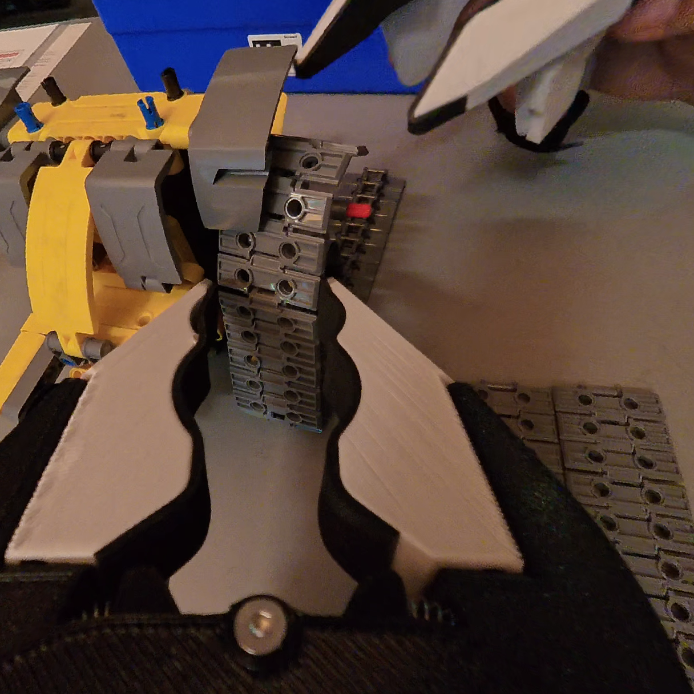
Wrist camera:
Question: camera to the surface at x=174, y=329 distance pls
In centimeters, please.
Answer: 10.4 centimeters

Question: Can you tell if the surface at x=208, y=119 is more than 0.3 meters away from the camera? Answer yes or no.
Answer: No

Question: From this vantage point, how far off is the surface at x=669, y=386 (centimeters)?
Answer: 22.0 centimeters

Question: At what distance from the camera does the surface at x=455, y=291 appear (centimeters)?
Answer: 25.0 centimeters

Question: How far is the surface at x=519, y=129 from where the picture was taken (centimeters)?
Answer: 17.3 centimeters

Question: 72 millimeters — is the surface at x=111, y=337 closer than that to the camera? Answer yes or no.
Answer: No

